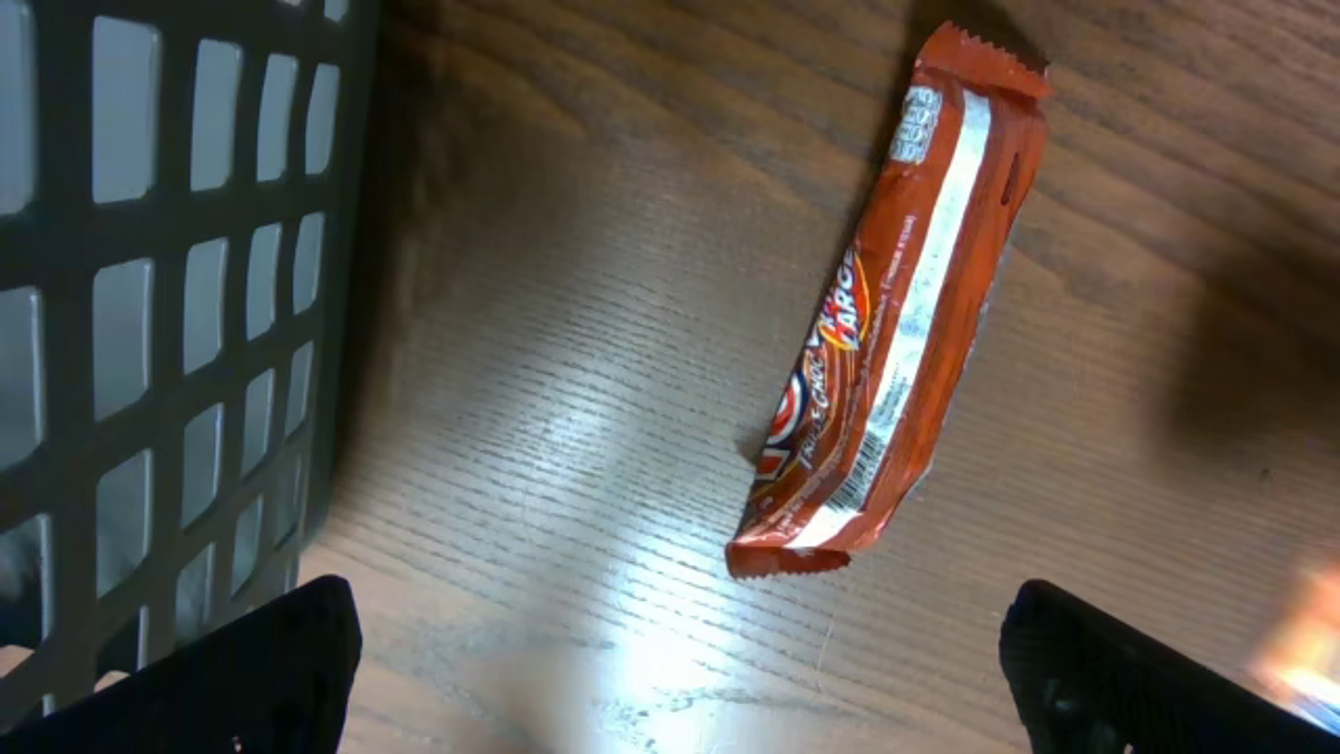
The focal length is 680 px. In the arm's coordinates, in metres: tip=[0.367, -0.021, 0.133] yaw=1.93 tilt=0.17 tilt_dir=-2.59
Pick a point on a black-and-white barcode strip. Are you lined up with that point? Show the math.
Black-and-white barcode strip: pixel (844, 503)
Going straight down, the gripper lands at: (686, 356)
Offset right in the image ≈ 0.050 m
Offset up in the image ≈ -0.036 m
Image right, in the arm's axes = (cos(yaw), sin(yaw)) = (cos(1.93), sin(1.93)) = (-0.352, 0.936)
Image up, in the arm's axes = (-sin(yaw), cos(yaw)) = (-0.936, -0.352)
Move = offset right × image right + offset up × image up = 0.050 × (-0.352, 0.936) + (-0.036) × (-0.936, -0.352) = (0.016, 0.059) m
Goal = tip + move = (0.367, -0.021) + (0.016, 0.059) = (0.383, 0.038) m
Distance to move = √(0.016² + 0.059²) = 0.061 m
Lined up (within 0.02 m)? 0.061 ≥ 0.02, so no
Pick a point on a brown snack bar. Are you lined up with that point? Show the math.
Brown snack bar: pixel (863, 407)
Going straight down, the gripper lands at: (686, 356)
Offset right in the image ≈ 0.053 m
Offset up in the image ≈ -0.006 m
Image right, in the arm's axes = (cos(yaw), sin(yaw)) = (cos(1.93), sin(1.93)) = (-0.352, 0.936)
Image up, in the arm's axes = (-sin(yaw), cos(yaw)) = (-0.936, -0.352)
Move = offset right × image right + offset up × image up = 0.053 × (-0.352, 0.936) + (-0.006) × (-0.936, -0.352) = (-0.013, 0.052) m
Goal = tip + move = (0.367, -0.021) + (-0.013, 0.052) = (0.354, 0.031) m
Distance to move = √((-0.013)² + 0.052²) = 0.054 m
Lined up (within 0.02 m)? 0.054 ≥ 0.02, so no
